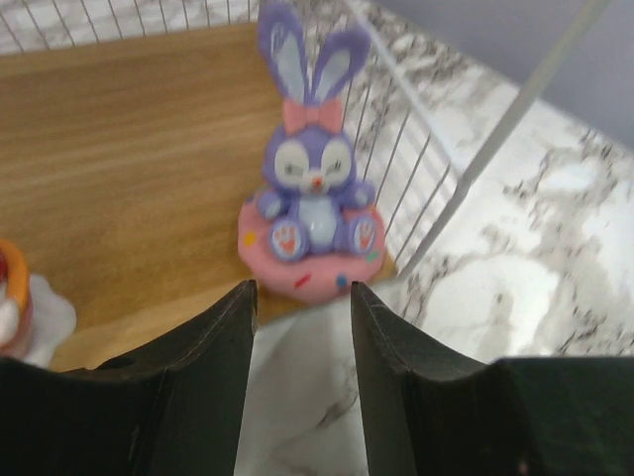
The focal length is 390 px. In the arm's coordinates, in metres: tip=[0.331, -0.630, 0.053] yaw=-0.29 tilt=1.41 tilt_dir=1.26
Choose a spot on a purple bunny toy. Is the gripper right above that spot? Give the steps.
Purple bunny toy: at (309, 168)
Where the gripper would land: (303, 291)
Gap right in the image ~ -0.001 m
Gap up in the image ~ 0.032 m
Image right, in the arm's axes = (cos(yaw), sin(yaw)) = (cos(-0.29), sin(-0.29)) = (0.958, -0.286)
Image up, in the arm's axes = (-sin(yaw), cos(yaw)) = (0.286, 0.958)
Move = gap right * image right + gap up * image up = -0.001 * (0.958, -0.286) + 0.032 * (0.286, 0.958) = (0.008, 0.031) m
Target = tip + move = (0.331, -0.630) + (0.008, 0.031) = (0.339, -0.599) m
Distance to move = sqrt(0.008**2 + 0.031**2) = 0.032 m
Lined up (within 0.02 m)? 0.032 >= 0.02, so no
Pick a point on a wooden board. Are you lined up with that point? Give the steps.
Wooden board: at (133, 139)
Where the gripper would land: (303, 291)
Gap right in the image ~ -0.084 m
Gap up in the image ~ 0.077 m
Image right, in the arm's axes = (cos(yaw), sin(yaw)) = (cos(-0.29), sin(-0.29)) = (0.958, -0.286)
Image up, in the arm's axes = (-sin(yaw), cos(yaw)) = (0.286, 0.958)
Move = gap right * image right + gap up * image up = -0.084 * (0.958, -0.286) + 0.077 * (0.286, 0.958) = (-0.058, 0.098) m
Target = tip + move = (0.331, -0.630) + (-0.058, 0.098) = (0.273, -0.532) m
Distance to move = sqrt((-0.058)**2 + 0.098**2) = 0.114 m
Lined up (within 0.02 m)? 0.114 >= 0.02, so no
